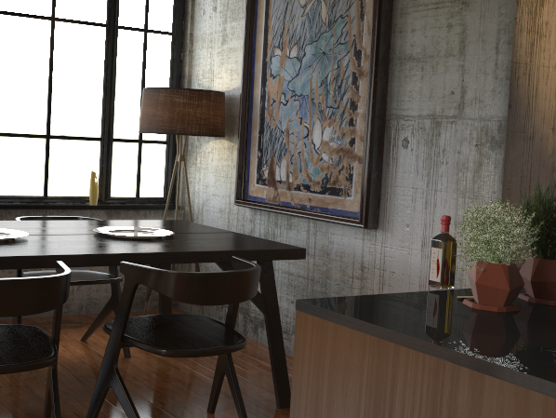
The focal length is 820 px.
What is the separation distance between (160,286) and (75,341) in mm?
2642

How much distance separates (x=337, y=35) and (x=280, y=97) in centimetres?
78

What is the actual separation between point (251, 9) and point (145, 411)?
347 centimetres

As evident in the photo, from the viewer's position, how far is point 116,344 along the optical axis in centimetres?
429

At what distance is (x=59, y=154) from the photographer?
7218mm

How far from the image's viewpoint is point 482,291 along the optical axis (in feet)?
6.98

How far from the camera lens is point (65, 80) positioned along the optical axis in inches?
283

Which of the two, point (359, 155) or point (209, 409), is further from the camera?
point (359, 155)

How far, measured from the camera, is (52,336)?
4179 millimetres

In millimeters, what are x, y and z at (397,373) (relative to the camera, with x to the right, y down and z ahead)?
(252, 350, 1801)

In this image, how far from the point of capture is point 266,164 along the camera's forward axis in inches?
263

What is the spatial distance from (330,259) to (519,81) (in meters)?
1.94

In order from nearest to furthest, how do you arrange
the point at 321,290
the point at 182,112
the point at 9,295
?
the point at 9,295 → the point at 321,290 → the point at 182,112

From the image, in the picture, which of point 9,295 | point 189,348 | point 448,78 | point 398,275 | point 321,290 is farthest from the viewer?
point 321,290

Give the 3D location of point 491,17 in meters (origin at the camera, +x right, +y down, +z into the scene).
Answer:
(1.24, -1.12, 4.93)

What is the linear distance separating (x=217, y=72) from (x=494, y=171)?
3238 millimetres

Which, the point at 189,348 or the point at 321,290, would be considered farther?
the point at 321,290

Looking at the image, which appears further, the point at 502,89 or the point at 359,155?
the point at 359,155

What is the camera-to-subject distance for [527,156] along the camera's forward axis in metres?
4.97

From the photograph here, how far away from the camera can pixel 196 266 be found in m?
7.29

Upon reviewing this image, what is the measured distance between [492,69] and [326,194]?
1.60 meters

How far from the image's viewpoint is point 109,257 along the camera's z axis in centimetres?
443

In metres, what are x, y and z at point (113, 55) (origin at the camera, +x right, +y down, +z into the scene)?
(-1.49, -1.40, 7.39)
